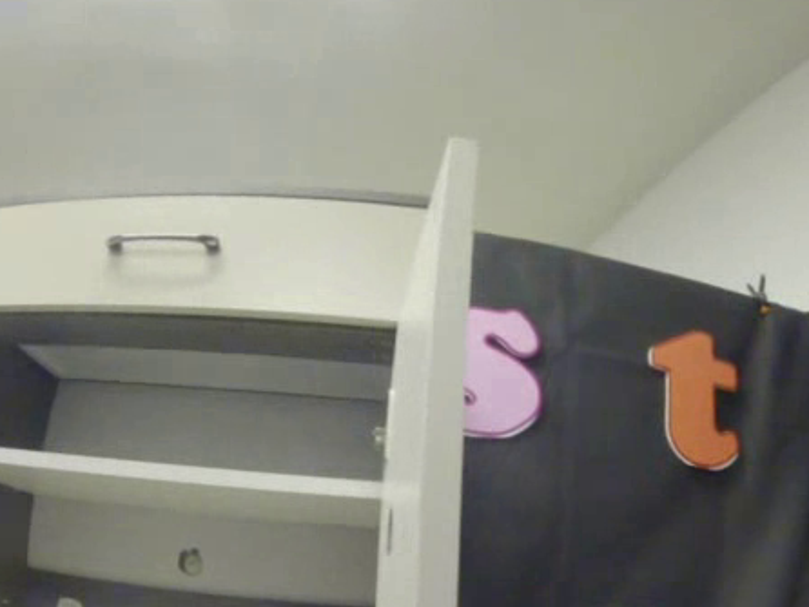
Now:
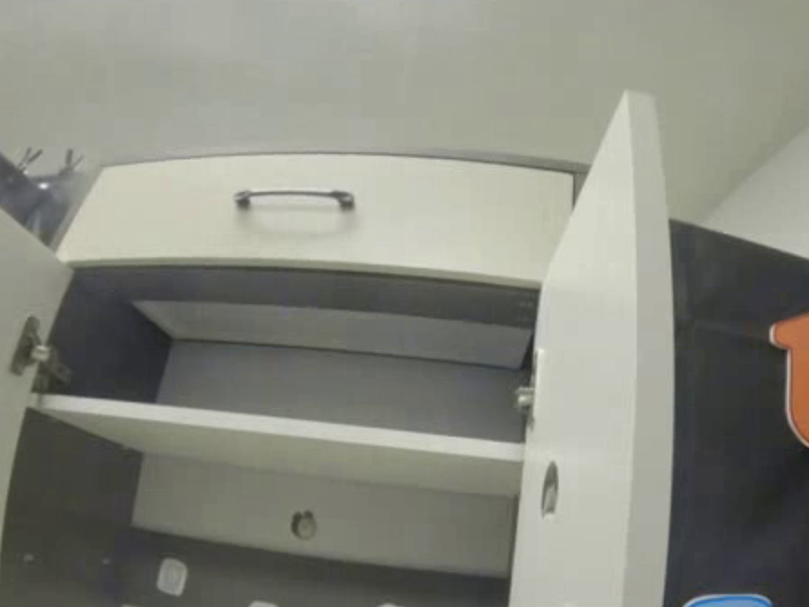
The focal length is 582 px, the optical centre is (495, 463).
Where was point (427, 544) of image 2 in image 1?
[309, 577]
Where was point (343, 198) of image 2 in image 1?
[209, 242]
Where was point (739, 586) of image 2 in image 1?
[627, 604]
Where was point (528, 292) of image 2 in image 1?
[385, 331]
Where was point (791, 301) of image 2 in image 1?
[671, 323]
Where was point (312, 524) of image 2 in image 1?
[199, 561]
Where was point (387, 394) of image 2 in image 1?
[263, 430]
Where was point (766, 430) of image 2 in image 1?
[646, 451]
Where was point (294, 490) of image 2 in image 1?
[179, 528]
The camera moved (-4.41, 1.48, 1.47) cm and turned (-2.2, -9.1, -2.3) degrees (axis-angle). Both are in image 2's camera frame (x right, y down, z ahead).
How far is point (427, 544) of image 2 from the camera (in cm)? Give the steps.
In image 1: (309, 577)
Lens distortion: too large to triangulate
Depth by eye ≈ 77.1 cm
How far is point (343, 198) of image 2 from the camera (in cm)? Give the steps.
In image 1: (209, 242)
Lens distortion: too large to triangulate
Depth by eye ≈ 48.9 cm
